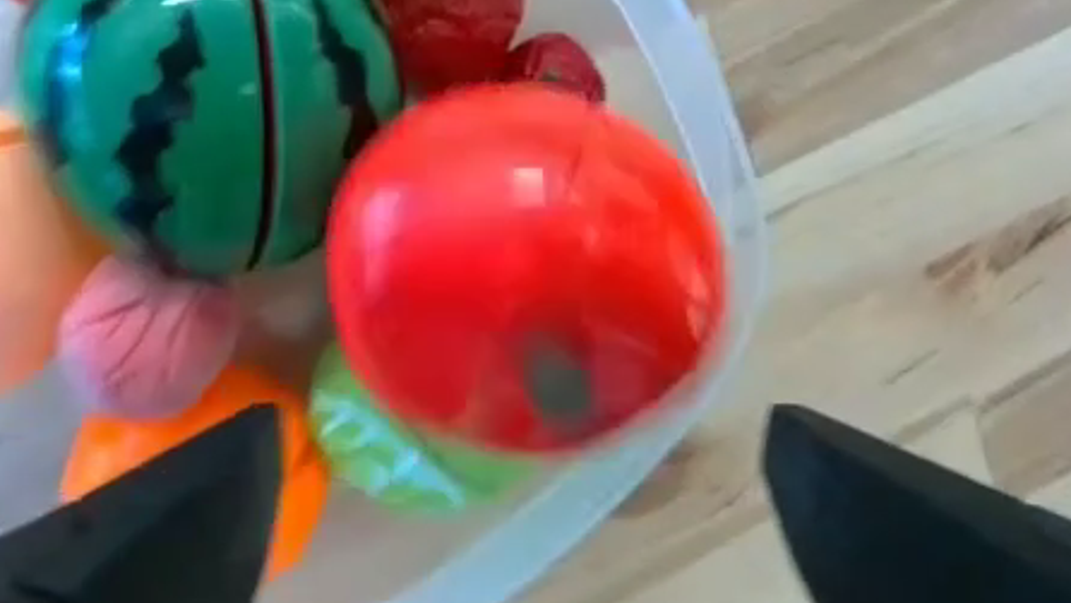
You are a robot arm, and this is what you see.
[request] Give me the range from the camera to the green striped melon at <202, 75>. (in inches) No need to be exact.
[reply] I'd say 4in.
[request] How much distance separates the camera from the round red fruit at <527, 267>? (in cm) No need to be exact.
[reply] The round red fruit at <527, 267> sits about 9cm away.
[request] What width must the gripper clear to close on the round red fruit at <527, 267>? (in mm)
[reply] About 53mm.
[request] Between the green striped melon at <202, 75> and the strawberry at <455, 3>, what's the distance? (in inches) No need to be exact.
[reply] Roughly 2in.
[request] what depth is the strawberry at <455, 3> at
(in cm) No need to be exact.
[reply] 13cm or so.
